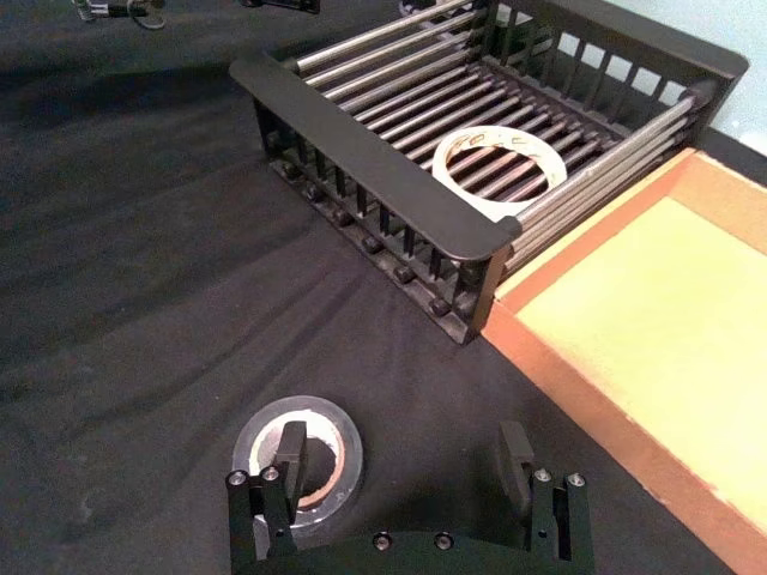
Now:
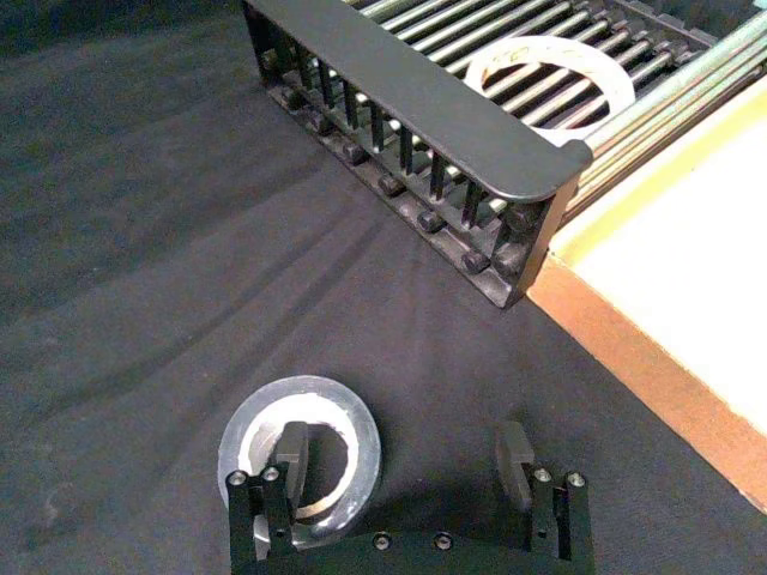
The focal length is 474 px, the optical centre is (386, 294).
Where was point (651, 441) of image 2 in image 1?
[577, 449]
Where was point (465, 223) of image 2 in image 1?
[431, 276]
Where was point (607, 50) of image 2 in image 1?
[547, 137]
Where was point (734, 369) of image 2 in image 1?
[642, 392]
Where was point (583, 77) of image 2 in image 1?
[528, 158]
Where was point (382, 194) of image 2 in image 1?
[365, 251]
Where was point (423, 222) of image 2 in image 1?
[398, 274]
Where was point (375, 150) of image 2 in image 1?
[359, 215]
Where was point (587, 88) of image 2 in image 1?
[531, 167]
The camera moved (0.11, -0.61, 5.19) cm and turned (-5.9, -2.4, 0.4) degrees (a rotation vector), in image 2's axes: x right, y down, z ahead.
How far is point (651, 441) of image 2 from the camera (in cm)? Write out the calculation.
Match in image 1: (577, 449)
Lens distortion: small
Corrected for the turn = (577, 449) rotated by (5.9, 2.4, -0.4) degrees = (596, 397)
Disparity in x = 596 - 651 = -55 px
Pixels from centre = 596 - 386 = 210 px
Depth = (focal length × move right - pixels from centre × move ahead) / disparity = (474 × 0.11 - 210 × 5.19) / (-55) = (52.14 - 1089.9) / (-55) = -1037.76 / (-55) = 18.9 cm
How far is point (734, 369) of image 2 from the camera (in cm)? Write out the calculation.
Match in image 1: (642, 392)
Lens distortion: small
Corrected for the turn = (642, 392) rotated by (5.9, 2.4, -0.4) degrees = (664, 342)
Disparity in x = 664 - 734 = -70 px
Pixels from centre = 664 - 386 = 278 px
Depth = (focal length × move right - pixels from centre × move ahead) / disparity = (474 × 0.11 - 278 × 5.19) / (-70) = (52.14 - 1442.82) / (-70) = -1390.68 / (-70) = 19.9 cm
